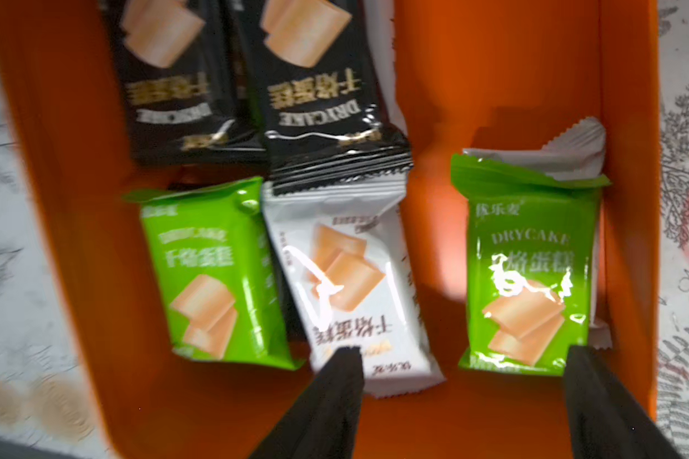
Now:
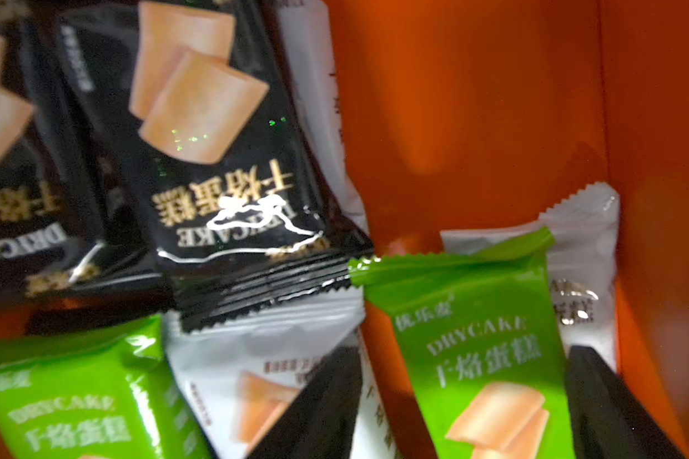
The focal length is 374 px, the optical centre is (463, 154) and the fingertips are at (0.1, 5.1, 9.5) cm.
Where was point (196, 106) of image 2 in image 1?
[303, 26]
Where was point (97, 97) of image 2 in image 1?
[245, 15]
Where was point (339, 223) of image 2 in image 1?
[389, 123]
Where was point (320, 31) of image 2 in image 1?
out of view
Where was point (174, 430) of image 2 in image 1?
[261, 266]
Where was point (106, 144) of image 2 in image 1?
[242, 51]
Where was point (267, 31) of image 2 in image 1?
out of view
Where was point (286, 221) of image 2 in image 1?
[353, 115]
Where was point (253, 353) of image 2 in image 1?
[325, 212]
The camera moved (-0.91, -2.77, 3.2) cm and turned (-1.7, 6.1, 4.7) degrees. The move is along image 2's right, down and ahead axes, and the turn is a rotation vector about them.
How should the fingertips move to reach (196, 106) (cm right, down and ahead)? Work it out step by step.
Match in image 1: (303, 26)
Lens distortion: small, but non-square pixels can throw off triangulation
Depth ≈ 8.3 cm
Right of the camera = (x − centre x) × depth / focal length = (196 − 463) × 8.3 / 374 = -5.9 cm
Down from the camera = (y − centre y) × depth / focal length = (106 − 154) × 8.3 / 374 = -1.1 cm
Offset = (right, down, depth) − fingertips = (-5.9, -1.1, 8.3) − (0.1, 5.1, 9.5) = (-6.0, -6.2, -1.2) cm
Between the fingers? no
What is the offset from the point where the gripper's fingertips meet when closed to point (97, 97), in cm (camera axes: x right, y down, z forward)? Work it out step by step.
Match in image 1: (245, 15)
Lens distortion: small, but non-square pixels can throw off triangulation
Depth ≈ 8.1 cm
Right of the camera = (x − centre x) × depth / focal length = (97 − 463) × 8.1 / 374 = -7.9 cm
Down from the camera = (y − centre y) × depth / focal length = (97 − 154) × 8.1 / 374 = -1.2 cm
Offset = (right, down, depth) − fingertips = (-7.9, -1.2, 8.1) − (0.1, 5.1, 9.5) = (-8.0, -6.3, -1.4) cm
Between the fingers? no
